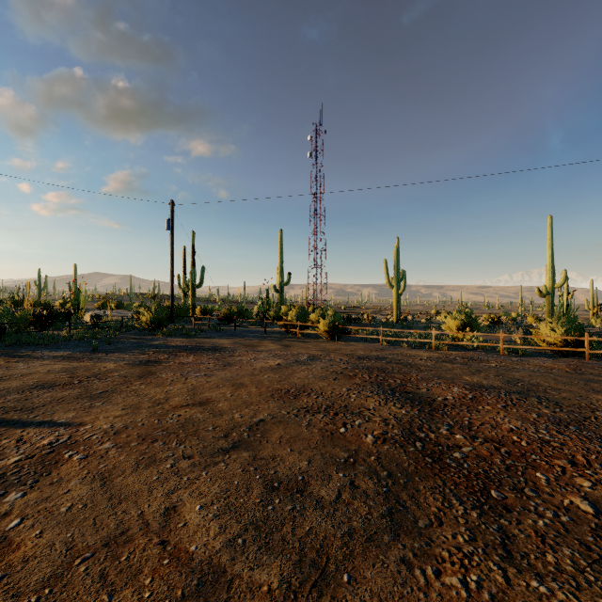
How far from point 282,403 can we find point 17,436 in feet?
12.5

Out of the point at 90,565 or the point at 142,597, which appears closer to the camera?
the point at 142,597

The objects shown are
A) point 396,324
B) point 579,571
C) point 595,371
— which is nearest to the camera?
point 579,571

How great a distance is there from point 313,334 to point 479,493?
56.5 ft

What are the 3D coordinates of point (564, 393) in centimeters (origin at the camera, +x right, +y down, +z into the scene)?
(541, 190, 617)

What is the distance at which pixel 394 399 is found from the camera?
5566 millimetres

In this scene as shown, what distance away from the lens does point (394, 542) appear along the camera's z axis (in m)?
2.33

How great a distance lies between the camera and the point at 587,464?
342 cm

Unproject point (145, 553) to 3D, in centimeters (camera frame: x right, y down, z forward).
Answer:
(-114, 186, 221)

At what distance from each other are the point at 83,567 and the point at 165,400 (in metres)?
3.77

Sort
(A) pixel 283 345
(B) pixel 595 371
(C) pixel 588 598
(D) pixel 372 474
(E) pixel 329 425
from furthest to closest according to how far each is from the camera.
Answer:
(A) pixel 283 345 → (B) pixel 595 371 → (E) pixel 329 425 → (D) pixel 372 474 → (C) pixel 588 598

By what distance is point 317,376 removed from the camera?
7.34 metres

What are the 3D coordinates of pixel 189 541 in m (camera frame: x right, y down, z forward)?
(-0.86, 1.85, 2.31)

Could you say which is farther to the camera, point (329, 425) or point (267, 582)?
point (329, 425)

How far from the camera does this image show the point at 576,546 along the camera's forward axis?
2.30 metres

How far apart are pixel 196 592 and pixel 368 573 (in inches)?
44.8

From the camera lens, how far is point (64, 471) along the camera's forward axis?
3.30 meters

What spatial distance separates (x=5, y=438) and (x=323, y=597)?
4723 mm

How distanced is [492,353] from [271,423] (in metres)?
11.9

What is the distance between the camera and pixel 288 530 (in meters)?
2.41

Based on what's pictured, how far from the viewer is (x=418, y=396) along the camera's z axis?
592 centimetres

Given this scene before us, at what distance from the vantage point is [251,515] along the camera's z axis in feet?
8.41

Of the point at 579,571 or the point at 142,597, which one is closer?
the point at 142,597
